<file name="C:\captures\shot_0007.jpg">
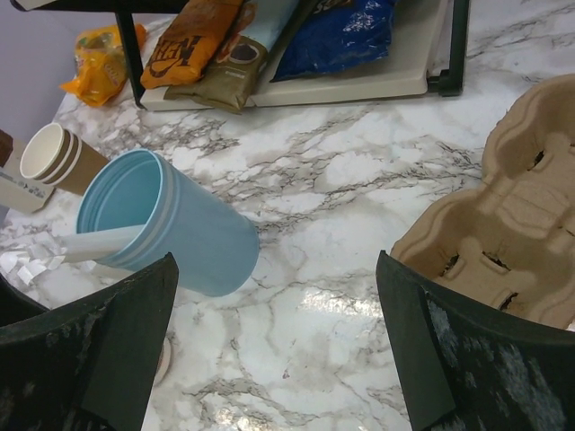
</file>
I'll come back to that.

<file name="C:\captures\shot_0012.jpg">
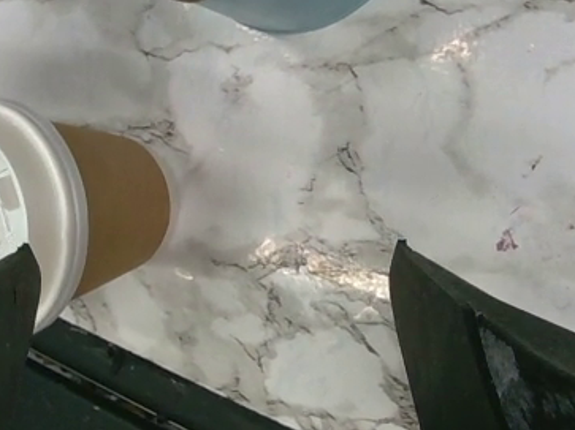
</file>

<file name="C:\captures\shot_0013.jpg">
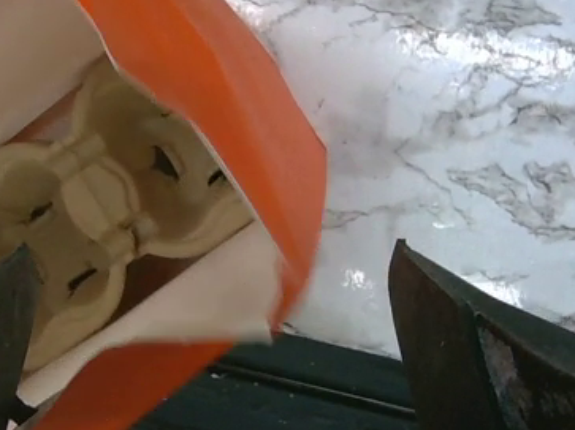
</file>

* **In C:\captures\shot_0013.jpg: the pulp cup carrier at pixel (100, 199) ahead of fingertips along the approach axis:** 114mm
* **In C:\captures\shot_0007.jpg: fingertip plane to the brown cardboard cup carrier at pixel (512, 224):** 63mm
